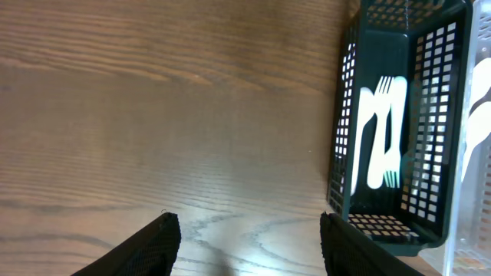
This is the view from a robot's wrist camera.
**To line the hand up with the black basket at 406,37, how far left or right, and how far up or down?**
23.3 centimetres right, then 4.6 centimetres up.

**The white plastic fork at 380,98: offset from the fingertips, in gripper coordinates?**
19.3 centimetres right, then 3.3 centimetres down, then 27.5 centimetres forward.

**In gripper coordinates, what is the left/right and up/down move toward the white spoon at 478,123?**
33.9 centimetres right, then 6.7 centimetres down.

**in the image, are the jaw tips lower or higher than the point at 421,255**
Higher.

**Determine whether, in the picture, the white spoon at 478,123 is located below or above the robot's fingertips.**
Above.

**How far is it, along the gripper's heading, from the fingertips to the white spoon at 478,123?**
About 26.3 centimetres.

